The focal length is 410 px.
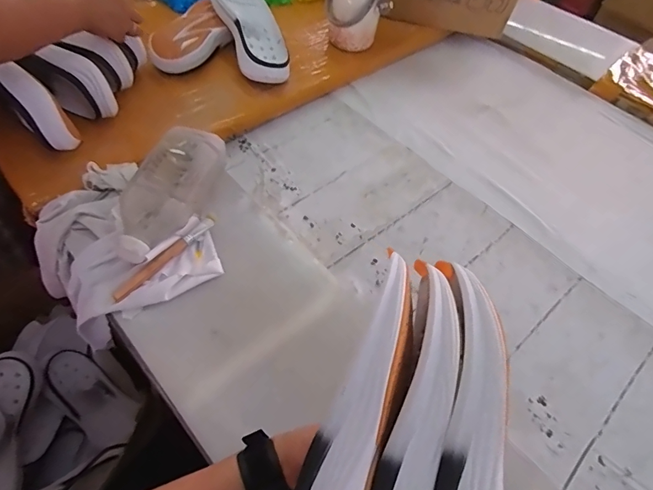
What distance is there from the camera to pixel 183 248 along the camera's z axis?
0.55 metres

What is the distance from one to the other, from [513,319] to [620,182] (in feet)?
1.42

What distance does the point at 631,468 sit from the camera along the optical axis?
49.7 cm

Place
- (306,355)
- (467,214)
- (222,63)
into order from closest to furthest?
(306,355) → (467,214) → (222,63)

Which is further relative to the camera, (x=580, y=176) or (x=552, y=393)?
(x=580, y=176)

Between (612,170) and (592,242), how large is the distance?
0.23 meters

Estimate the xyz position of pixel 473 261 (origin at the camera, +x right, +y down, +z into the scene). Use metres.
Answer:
(0.228, 0.026, 0.647)

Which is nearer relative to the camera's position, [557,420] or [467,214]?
[557,420]

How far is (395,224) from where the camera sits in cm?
66.4

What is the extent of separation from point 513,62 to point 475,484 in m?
1.01

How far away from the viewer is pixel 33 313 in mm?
873

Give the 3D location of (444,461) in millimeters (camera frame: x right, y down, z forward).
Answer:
(79, 145, 277)

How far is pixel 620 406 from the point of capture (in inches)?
21.35

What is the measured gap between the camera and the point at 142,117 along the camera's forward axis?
27.45 inches

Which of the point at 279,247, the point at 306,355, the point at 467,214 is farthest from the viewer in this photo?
the point at 467,214

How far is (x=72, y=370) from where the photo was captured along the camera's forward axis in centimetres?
79.4

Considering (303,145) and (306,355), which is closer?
(306,355)

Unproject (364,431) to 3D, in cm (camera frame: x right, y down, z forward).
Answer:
(2.6, 12.8, 28.2)

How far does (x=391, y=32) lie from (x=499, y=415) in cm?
91.0

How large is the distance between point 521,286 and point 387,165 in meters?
0.30

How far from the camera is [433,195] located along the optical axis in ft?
2.34

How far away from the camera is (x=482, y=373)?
0.952 feet

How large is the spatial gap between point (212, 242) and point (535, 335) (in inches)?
18.53
